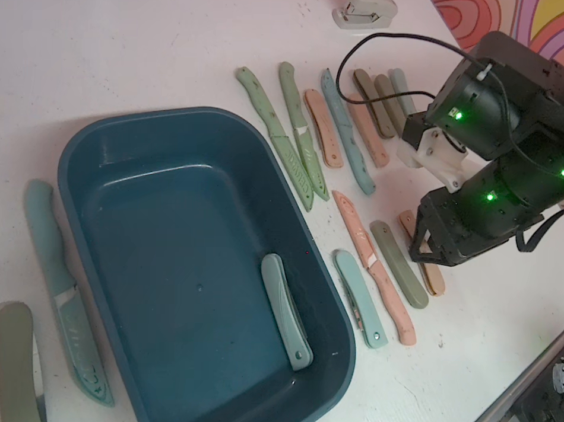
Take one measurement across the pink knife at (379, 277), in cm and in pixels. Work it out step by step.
True span ≈ 16.7 cm
Endpoints: (338, 192), (413, 345)
Apparent span = sqrt((413 - 338)^2 + (345 - 192)^2) = 170 px
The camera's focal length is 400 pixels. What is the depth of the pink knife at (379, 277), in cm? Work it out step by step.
Distance from the camera = focal length * true span / apparent span = 400 * 16.7 / 170 = 39.3 cm
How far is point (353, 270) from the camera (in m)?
0.402
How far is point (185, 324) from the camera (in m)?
0.313
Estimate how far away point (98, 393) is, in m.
0.272
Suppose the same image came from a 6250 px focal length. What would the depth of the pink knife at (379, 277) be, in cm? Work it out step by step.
Distance from the camera = focal length * true span / apparent span = 6250 * 16.7 / 170 = 614.0 cm
